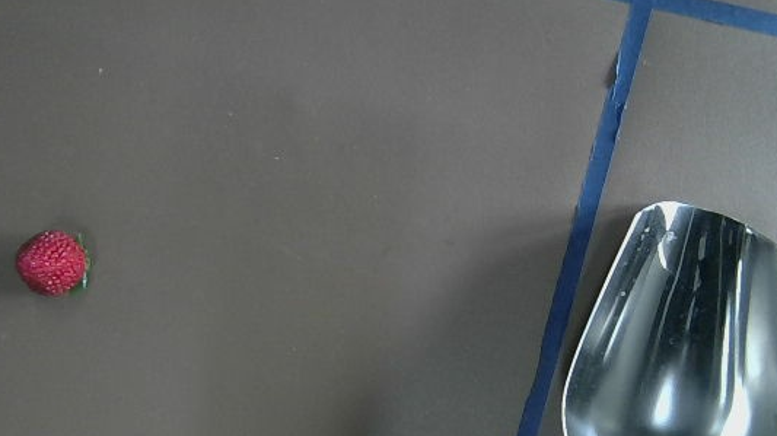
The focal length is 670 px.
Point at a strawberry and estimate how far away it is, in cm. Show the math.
Location: (50, 258)
Opposite edges: (52, 231), (52, 295)
Size in the image = 295 - 231 = 64 px
Real size ≈ 3.2 cm
Distance from the camera = focal length × real size / size in the image = 670 × 3.2 / 64 = 33.5 cm
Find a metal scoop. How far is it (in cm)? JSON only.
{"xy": [672, 409], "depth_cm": 30.2}
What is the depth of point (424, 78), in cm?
33.3
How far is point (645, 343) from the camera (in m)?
0.308
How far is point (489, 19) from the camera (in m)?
0.329
